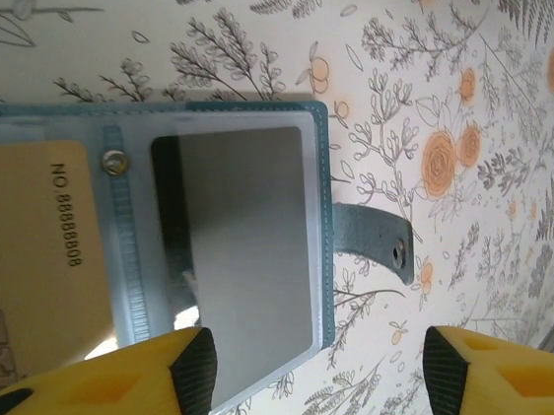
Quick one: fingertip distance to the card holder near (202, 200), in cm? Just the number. 5.2
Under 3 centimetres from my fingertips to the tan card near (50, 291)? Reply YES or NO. NO
